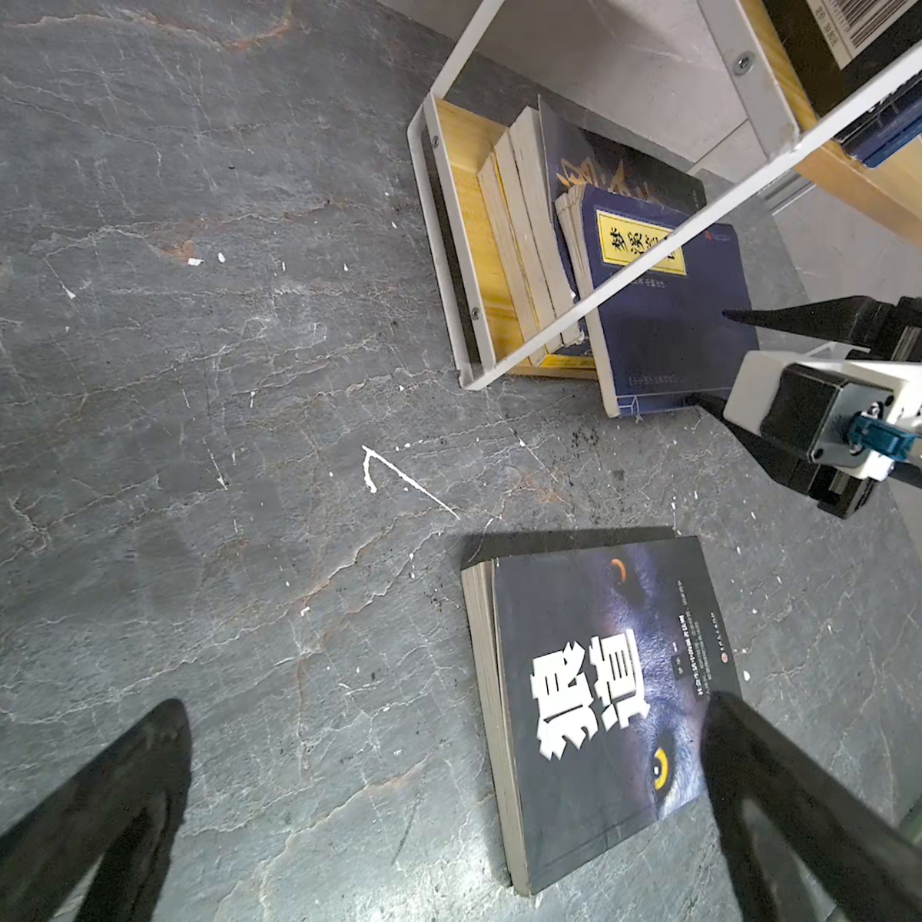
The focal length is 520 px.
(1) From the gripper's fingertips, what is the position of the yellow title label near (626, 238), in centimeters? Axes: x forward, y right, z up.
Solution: (21.8, 10.8, 16.6)
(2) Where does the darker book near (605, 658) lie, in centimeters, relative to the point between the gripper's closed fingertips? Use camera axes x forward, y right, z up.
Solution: (20.7, 9.2, -6.8)
